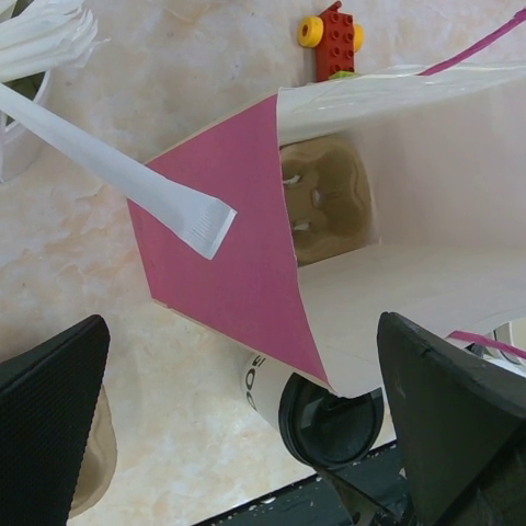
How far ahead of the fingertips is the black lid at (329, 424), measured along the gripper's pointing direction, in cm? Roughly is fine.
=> 5 cm
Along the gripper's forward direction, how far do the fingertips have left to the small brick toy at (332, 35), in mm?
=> 374 mm
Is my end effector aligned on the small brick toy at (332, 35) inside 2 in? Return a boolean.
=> false
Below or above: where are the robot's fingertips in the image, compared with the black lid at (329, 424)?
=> above
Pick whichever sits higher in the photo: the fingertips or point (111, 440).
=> the fingertips
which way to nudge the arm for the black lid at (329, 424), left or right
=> right
